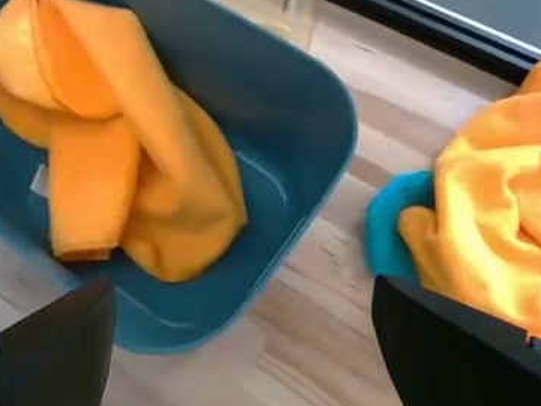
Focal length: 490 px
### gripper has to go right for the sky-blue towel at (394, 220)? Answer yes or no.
yes

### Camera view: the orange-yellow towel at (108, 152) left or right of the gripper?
To grasp the orange-yellow towel at (108, 152), the jaws have to slide left.

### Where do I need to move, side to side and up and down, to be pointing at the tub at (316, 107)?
Lining the jaws up with the tub at (316, 107) requires a translation of 56 mm to the right and 12 mm up.

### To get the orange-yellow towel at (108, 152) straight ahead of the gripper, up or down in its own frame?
In the tool frame, the vertical direction toward the orange-yellow towel at (108, 152) is down.

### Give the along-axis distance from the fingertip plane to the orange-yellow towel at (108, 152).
Along the gripper's pointing direction, the orange-yellow towel at (108, 152) lies ahead of the fingertips by 243 mm.

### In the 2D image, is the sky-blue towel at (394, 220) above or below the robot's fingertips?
The sky-blue towel at (394, 220) appears above the robot's fingertips in the 2D image.

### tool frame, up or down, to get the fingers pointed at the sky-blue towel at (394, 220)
In gripper coordinates, the vertical direction toward the sky-blue towel at (394, 220) is down.

